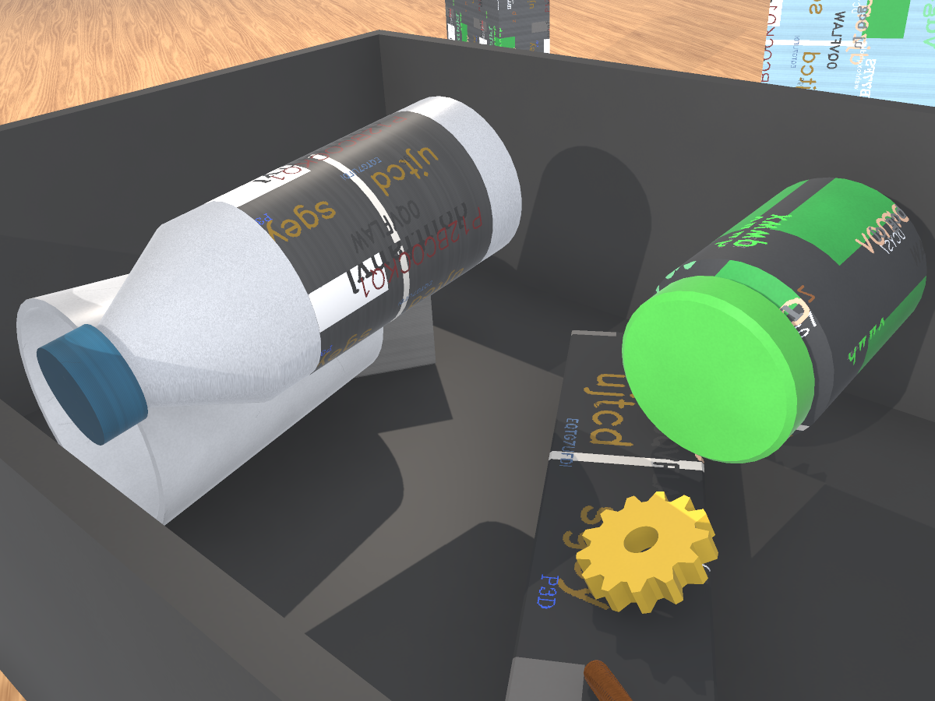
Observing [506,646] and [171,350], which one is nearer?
[171,350]

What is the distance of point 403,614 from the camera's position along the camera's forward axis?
0.908ft

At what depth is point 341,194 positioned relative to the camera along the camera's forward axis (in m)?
0.26

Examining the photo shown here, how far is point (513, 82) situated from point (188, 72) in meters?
0.64

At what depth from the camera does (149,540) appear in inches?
5.43

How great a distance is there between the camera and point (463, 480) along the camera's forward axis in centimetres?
33.2

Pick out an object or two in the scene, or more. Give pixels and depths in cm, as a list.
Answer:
- bottle [291,269]: 24.5 cm
- gear [653,568]: 22.0 cm

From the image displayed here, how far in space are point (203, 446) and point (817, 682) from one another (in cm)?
19.5

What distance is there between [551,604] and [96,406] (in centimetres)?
12.6

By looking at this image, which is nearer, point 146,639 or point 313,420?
point 146,639

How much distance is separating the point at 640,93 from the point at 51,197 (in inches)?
9.68

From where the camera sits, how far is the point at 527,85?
0.41 metres

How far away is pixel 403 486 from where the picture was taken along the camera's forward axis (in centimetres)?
33.1

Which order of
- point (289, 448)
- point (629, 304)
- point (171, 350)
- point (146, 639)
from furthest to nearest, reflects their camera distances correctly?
point (629, 304), point (289, 448), point (171, 350), point (146, 639)

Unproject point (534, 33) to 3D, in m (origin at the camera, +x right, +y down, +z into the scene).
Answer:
(0.042, -0.201, 0.568)

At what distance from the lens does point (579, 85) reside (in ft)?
1.30

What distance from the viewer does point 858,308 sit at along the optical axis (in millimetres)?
265

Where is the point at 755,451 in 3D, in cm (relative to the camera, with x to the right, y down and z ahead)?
(8.4, 2.9, 26.2)
